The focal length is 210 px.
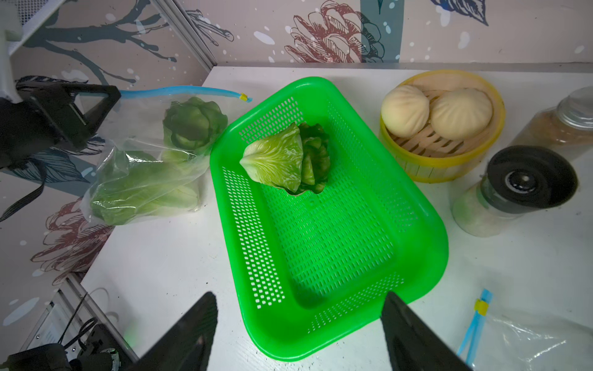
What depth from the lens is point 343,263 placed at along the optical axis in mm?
342

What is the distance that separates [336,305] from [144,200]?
1.316 ft

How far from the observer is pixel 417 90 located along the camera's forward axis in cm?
31.9

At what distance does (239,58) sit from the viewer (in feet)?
2.287

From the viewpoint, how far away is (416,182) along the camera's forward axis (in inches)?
13.81

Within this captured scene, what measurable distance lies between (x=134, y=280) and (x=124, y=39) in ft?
1.909

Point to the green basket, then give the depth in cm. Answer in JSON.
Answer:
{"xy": [289, 350], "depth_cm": 23.7}

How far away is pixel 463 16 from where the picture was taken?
14.93 inches

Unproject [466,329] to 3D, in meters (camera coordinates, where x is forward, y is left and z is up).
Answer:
(0.264, -0.215, -0.174)

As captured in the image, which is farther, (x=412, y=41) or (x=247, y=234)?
(x=412, y=41)

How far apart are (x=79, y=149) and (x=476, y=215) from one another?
502mm

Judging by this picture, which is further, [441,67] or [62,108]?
[441,67]

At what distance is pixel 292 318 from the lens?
0.997 ft

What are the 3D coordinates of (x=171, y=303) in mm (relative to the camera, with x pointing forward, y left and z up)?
(427, 260, -229)

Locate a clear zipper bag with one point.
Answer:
(141, 122)

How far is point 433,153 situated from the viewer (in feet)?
1.093

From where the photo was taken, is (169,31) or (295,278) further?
(169,31)

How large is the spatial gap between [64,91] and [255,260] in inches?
12.06

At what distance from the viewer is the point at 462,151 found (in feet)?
1.023
